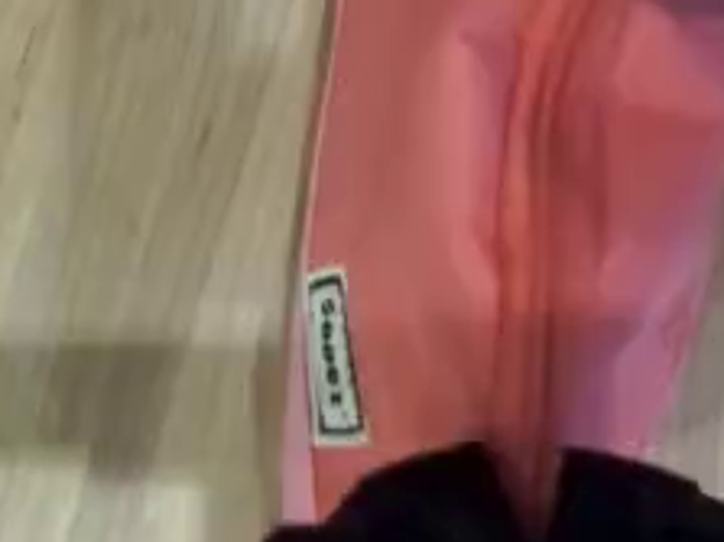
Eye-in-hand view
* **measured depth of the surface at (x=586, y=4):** 20.2 cm
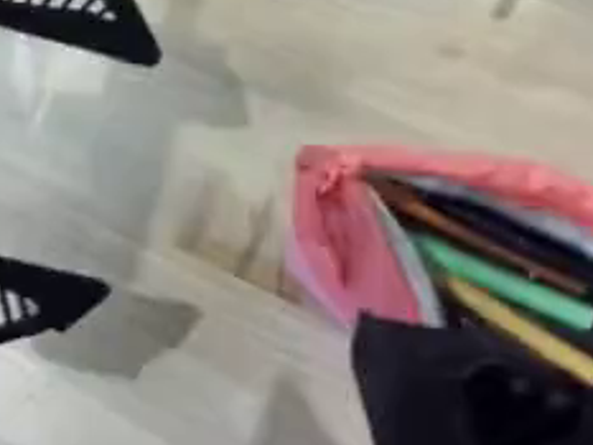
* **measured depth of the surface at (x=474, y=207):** 39.2 cm
